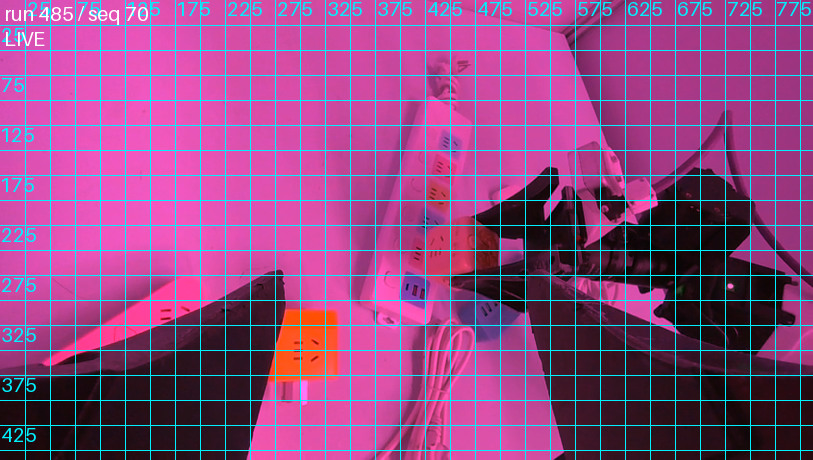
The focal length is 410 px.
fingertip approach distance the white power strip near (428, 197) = 0.274 m
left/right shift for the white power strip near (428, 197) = right: 0.025 m
